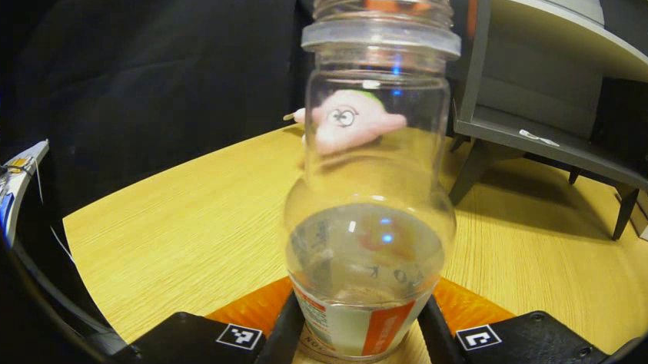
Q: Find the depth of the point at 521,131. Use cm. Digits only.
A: 20.6
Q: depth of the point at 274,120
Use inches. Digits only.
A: 31.5
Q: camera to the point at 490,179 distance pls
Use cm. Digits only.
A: 33.8
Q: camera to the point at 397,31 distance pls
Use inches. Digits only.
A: 2.0
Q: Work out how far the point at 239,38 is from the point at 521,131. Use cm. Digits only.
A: 74.6
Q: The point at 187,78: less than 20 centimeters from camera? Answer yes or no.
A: no
